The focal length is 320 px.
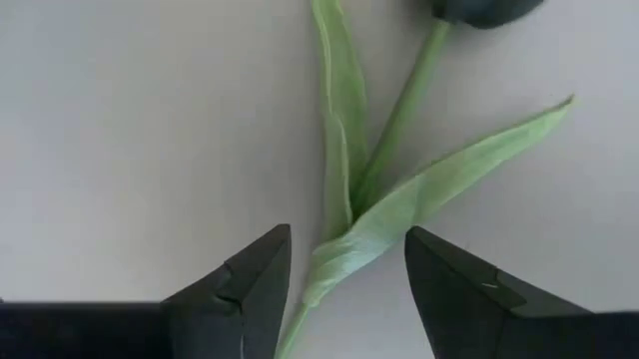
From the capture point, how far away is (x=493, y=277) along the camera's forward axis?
6.8 centimetres

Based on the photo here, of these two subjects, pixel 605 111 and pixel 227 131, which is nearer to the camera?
pixel 605 111

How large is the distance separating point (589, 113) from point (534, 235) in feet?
0.133

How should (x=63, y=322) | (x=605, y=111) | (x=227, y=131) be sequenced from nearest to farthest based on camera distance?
(x=63, y=322) → (x=605, y=111) → (x=227, y=131)

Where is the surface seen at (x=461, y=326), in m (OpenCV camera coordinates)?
(0.032, 0.033, 0.072)

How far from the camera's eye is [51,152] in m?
0.139

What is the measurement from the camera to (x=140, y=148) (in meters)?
0.129

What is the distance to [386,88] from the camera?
0.103 meters

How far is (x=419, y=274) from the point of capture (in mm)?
93

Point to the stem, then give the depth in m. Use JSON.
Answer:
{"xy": [368, 185], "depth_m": 0.114}

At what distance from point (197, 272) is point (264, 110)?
0.080 metres

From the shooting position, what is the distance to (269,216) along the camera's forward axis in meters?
0.124

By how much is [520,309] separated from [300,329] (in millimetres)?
101

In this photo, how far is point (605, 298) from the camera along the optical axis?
0.106 metres

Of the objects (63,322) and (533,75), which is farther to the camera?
(533,75)

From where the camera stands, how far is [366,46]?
101 mm

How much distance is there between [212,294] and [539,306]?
59mm

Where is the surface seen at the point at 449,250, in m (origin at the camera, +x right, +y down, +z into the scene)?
(0.033, 0.018, 0.083)
